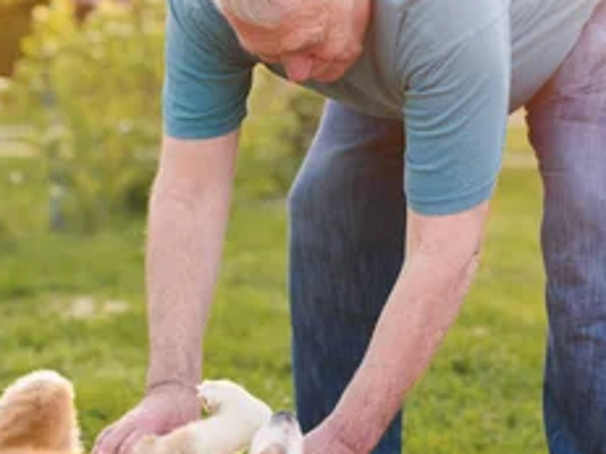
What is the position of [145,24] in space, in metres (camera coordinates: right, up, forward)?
(-0.87, 1.11, 9.78)

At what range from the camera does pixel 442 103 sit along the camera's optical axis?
10.4 feet

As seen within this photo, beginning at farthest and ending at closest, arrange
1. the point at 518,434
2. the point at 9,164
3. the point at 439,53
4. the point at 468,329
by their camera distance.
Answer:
1. the point at 9,164
2. the point at 468,329
3. the point at 518,434
4. the point at 439,53

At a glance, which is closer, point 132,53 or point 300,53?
point 300,53

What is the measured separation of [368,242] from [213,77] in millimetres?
713

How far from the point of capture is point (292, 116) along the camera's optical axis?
10.6 m

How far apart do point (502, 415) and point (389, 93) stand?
2.31 m

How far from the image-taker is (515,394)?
5.87 metres

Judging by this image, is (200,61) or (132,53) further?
(132,53)

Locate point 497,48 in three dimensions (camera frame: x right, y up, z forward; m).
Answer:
(0.35, 0.32, 3.19)

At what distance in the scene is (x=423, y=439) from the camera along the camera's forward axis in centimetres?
518

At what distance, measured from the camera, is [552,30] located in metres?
3.63

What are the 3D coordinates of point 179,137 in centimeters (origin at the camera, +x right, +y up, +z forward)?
(-25, 18, 365)

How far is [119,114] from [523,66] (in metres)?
6.15

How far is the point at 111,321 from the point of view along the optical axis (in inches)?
270

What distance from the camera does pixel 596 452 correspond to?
3808 millimetres

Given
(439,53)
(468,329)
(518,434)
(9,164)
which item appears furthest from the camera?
(9,164)

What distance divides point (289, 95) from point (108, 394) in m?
5.27

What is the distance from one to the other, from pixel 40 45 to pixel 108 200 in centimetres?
106

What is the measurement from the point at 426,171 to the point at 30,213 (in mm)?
6962

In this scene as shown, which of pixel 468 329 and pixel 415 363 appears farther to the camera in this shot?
pixel 468 329

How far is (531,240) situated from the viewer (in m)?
9.88

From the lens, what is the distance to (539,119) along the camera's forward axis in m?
3.84
